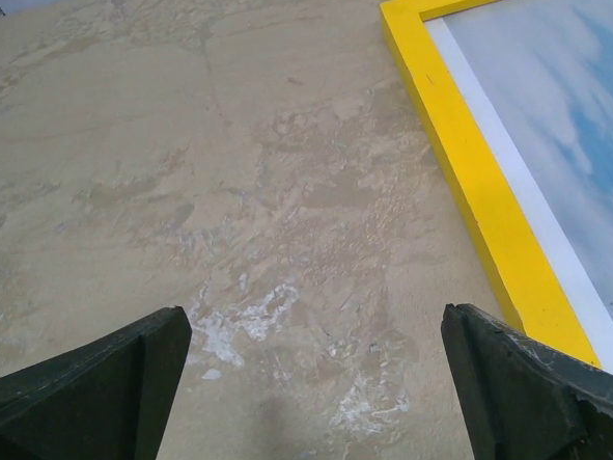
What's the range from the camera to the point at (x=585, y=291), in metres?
0.173 m
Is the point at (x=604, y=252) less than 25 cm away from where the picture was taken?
Yes
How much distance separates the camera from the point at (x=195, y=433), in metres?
0.186 m
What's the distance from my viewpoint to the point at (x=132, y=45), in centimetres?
35.0 cm
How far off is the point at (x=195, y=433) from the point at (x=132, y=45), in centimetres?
29.0 cm
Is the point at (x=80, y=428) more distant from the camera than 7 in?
No
